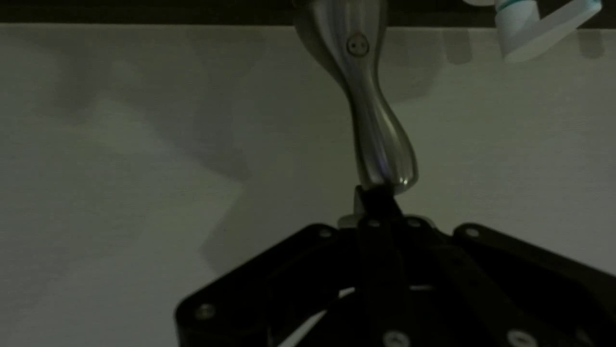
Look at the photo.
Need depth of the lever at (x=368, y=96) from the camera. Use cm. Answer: about 16.1 centimetres
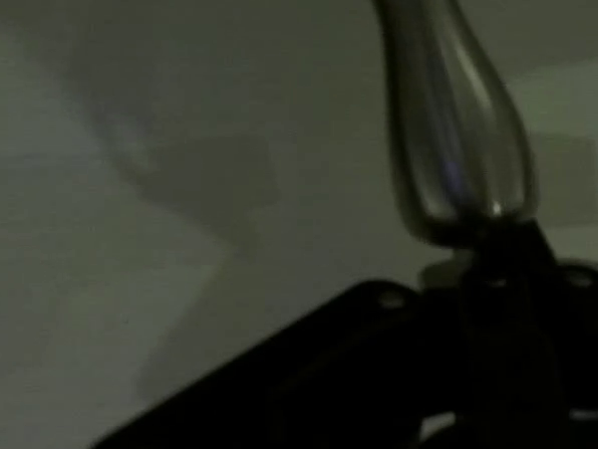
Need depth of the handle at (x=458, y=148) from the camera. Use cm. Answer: about 12.7 centimetres
